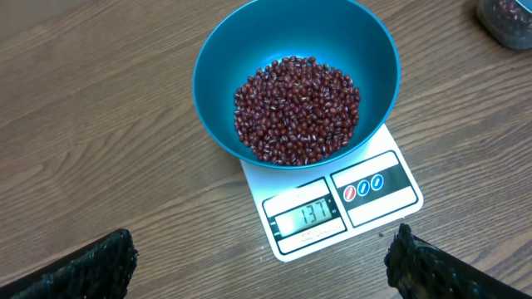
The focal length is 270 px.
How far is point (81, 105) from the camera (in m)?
0.371
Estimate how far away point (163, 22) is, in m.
0.399
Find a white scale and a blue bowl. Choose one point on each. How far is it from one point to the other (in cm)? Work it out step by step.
White scale: at (324, 203), depth ≈ 26.4 cm
Blue bowl: at (329, 29), depth ≈ 26.3 cm
Offset across the image ≈ 17.0 cm
Depth offset = 26.4 − 26.3 = 0.1 cm
Distance = √(offset across the image² + depth offset²) = √(17.0² + 0.1²) = 17.0 cm
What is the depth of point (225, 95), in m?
0.275
